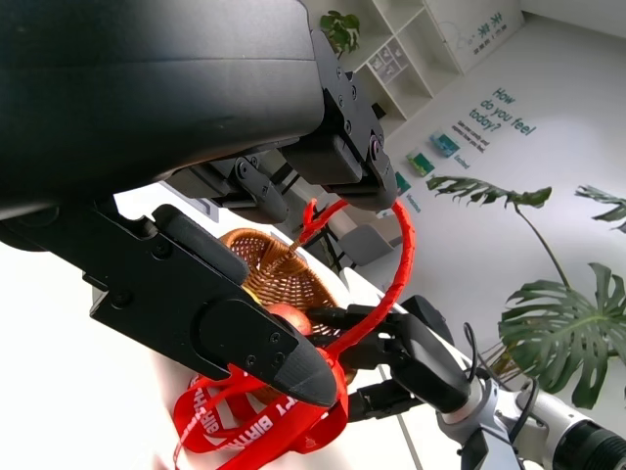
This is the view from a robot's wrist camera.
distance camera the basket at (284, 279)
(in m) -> The scene depth at the basket at (284, 279) is 0.45 m.
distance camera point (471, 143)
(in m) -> The scene depth at point (471, 143) is 3.45 m.
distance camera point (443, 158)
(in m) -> The scene depth at point (443, 158) is 3.59 m.
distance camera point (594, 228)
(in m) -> The scene depth at point (594, 228) is 2.53 m.
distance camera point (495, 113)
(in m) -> The scene depth at point (495, 113) is 3.43 m.
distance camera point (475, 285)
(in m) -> The scene depth at point (475, 285) is 2.86 m.
